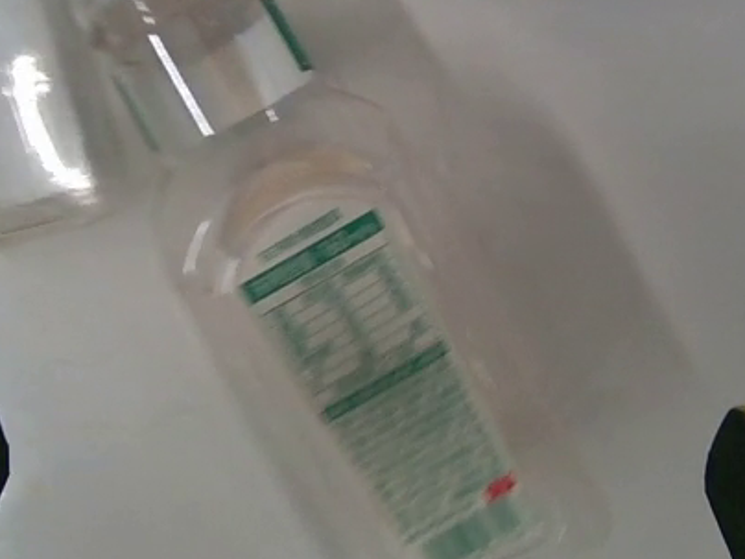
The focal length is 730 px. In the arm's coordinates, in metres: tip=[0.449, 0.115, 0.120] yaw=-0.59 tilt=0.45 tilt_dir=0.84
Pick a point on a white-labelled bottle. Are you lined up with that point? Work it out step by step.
White-labelled bottle: pixel (388, 388)
Going straight down, the gripper lands at: (339, 351)
Offset right in the picture ≈ 0.009 m
Offset up in the picture ≈ -0.007 m
Picture right, in the arm's axes = (cos(yaw), sin(yaw)) = (cos(-0.59), sin(-0.59)) = (0.831, -0.556)
Picture up, in the arm's axes = (-sin(yaw), cos(yaw)) = (0.556, 0.831)
Move = offset right × picture right + offset up × picture up = 0.009 × (0.831, -0.556) + (-0.007) × (0.556, 0.831) = (0.004, -0.011) m
Target = tip + move = (0.449, 0.115) + (0.004, -0.011) = (0.453, 0.104) m
Length of the move = √(0.004² + (-0.011)²) = 0.012 m
Lined up (within 0.02 m)? 0.012 < 0.02, so yes
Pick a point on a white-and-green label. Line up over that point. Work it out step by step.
White-and-green label: pixel (342, 305)
Going straight down, the gripper lands at: (339, 351)
Offset right in the picture ≈ 0.001 m
Offset up in the picture ≈ 0.009 m
Picture right, in the arm's axes = (cos(yaw), sin(yaw)) = (cos(-0.59), sin(-0.59)) = (0.831, -0.556)
Picture up, in the arm's axes = (-sin(yaw), cos(yaw)) = (0.556, 0.831)
Move = offset right × picture right + offset up × picture up = 0.001 × (0.831, -0.556) + 0.009 × (0.556, 0.831) = (0.006, 0.007) m
Target = tip + move = (0.449, 0.115) + (0.006, 0.007) = (0.455, 0.122) m
Length of the move = √(0.006² + 0.007²) = 0.009 m
Lined up to begin with (within 0.02 m)? 0.009 < 0.02, so yes
